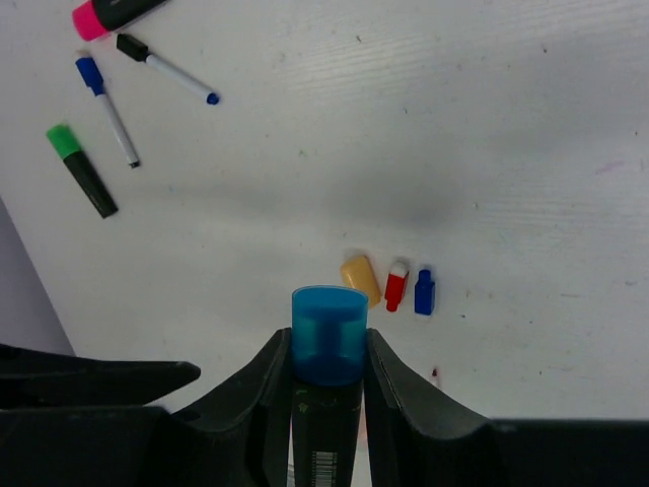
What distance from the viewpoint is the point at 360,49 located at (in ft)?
0.82

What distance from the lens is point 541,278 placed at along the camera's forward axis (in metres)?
0.26

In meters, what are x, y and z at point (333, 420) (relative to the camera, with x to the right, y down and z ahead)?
(0.000, 0.062, 0.144)

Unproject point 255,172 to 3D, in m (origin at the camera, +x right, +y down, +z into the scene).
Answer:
(-0.064, -0.064, 0.330)

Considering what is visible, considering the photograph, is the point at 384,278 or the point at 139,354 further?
the point at 139,354

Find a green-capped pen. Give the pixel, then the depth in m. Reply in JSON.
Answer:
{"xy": [81, 169], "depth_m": 0.420}

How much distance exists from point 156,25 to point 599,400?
0.43 m

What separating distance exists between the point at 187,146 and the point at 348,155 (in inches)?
6.22

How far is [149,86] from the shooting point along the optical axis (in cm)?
34.4

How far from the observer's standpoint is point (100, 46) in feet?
1.16

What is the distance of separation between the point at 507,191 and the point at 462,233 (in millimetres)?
40

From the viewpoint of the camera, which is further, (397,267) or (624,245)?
(397,267)

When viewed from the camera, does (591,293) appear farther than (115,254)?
No

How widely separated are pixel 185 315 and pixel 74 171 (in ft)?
0.64

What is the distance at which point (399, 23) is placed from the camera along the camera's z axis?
23.4cm

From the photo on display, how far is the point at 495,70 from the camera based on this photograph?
221 mm

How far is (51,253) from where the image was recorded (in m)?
0.56

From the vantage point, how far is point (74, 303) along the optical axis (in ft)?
1.93
